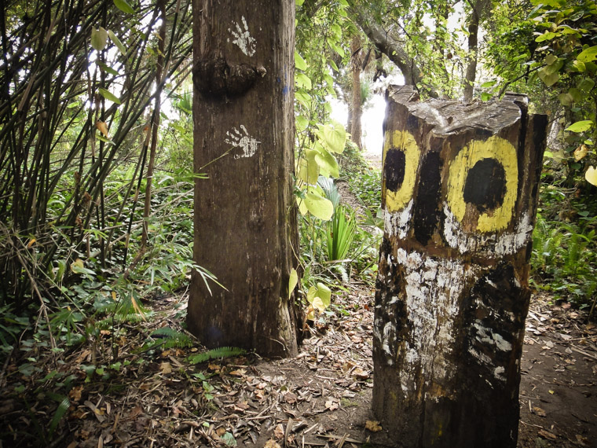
[request] I'd like to know how much farther the dark tree knot seen at [223, 78] is than point [440, 295] from where the camera is.
[reply] ~0.31 m
[request] i need the depth for the painted tree stump seen at [454, 269]
[reply] ~1.26 m
[request] Depth to point [265, 115], please.
[reply] ~1.66 m
[request] Point [239, 141] and point [454, 336]: which of them is farther from the lens?
[reply] point [239, 141]
[request] I want to know how far the dark tree knot seen at [223, 78] is from point [440, 295].
[reply] ~1.12 m
